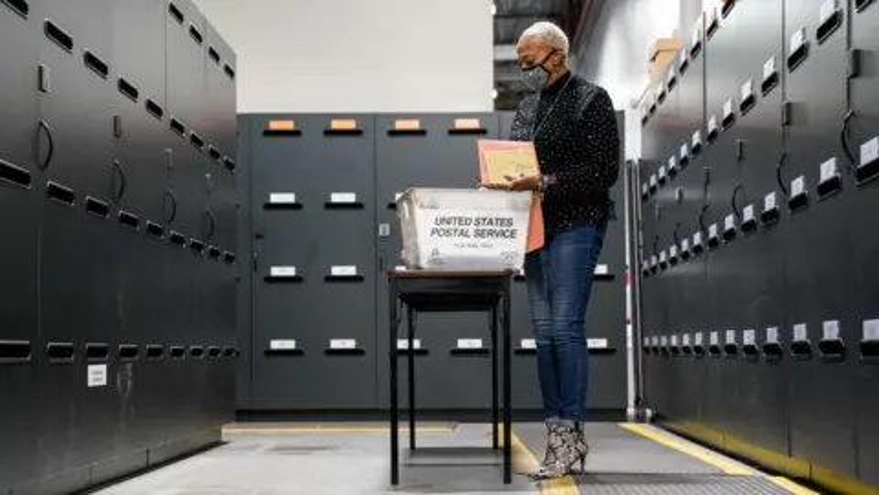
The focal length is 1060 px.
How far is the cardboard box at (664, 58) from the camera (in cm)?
675.8
